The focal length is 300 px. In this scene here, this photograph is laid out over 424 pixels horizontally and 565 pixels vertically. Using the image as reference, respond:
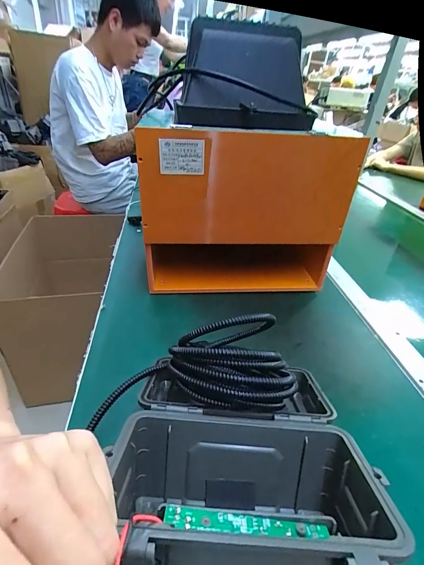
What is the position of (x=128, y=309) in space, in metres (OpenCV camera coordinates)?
(-0.130, 0.041, 0.467)

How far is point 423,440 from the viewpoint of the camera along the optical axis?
1.032 ft

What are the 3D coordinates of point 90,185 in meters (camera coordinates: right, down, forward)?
(-0.515, -0.410, 1.283)

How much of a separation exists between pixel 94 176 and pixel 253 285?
1047 mm

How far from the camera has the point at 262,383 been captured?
0.805 ft

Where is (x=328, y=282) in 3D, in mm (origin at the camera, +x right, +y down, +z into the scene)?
(204, 0, 531)

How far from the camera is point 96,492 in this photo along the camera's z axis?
4.83 inches

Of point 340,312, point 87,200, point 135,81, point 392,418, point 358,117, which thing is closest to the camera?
point 392,418

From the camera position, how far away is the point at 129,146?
1.11 meters

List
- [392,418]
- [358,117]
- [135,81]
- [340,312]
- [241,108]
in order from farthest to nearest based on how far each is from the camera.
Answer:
[135,81], [358,117], [340,312], [241,108], [392,418]

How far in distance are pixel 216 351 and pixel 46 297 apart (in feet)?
2.53

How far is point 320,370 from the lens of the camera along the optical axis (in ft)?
1.27

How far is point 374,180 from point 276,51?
119.8cm

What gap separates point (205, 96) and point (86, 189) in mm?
1085

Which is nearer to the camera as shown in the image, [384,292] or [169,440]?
[169,440]

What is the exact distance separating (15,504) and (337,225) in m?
0.45

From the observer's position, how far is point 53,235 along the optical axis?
4.465 ft

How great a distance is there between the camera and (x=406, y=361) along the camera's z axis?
40.8cm

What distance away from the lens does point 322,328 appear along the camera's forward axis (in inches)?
18.21

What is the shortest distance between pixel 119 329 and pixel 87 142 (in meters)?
0.96

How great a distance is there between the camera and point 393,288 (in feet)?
3.71

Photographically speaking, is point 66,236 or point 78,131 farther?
point 66,236

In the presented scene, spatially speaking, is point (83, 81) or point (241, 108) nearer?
point (241, 108)
